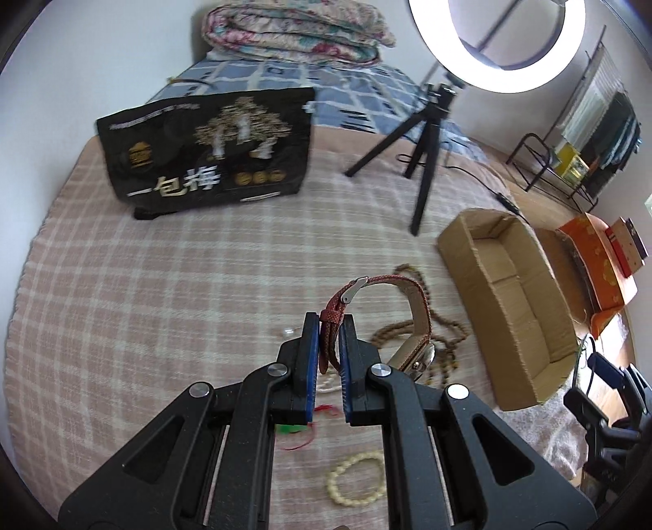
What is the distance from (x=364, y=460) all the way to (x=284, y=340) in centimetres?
13.8

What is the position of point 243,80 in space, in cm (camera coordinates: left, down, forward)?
(24.2, -51.2, 56.7)

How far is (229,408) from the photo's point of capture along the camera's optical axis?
2.47 inches

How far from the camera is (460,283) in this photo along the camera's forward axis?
28.0cm

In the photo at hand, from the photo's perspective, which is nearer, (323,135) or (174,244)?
(174,244)

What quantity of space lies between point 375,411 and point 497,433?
1.52 inches

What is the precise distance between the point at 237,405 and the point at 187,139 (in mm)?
241

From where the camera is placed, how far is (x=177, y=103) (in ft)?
0.548

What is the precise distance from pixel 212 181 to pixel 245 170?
4.0 cm

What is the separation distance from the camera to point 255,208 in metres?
0.294

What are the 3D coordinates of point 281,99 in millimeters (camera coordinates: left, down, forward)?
(43, -152, 205)

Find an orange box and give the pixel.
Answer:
[600, 264]

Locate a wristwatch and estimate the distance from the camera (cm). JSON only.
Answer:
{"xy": [421, 321], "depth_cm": 12.0}

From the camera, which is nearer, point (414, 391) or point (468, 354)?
point (414, 391)

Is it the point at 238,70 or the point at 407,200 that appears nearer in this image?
the point at 407,200

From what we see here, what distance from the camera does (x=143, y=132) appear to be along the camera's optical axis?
172mm

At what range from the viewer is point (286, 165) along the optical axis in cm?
26.8

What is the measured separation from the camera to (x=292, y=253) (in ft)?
0.888

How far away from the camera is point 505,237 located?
0.349 m
